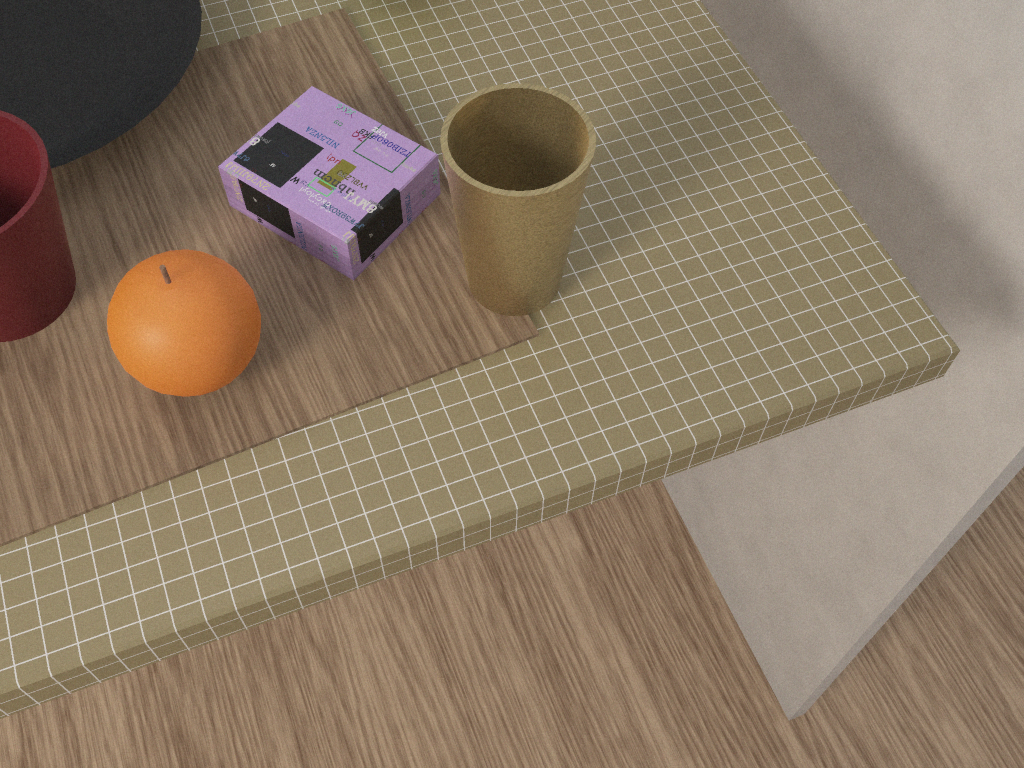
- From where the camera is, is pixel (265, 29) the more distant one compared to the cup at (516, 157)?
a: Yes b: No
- a
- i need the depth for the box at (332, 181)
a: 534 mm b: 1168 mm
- a
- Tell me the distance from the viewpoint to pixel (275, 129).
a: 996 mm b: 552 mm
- b
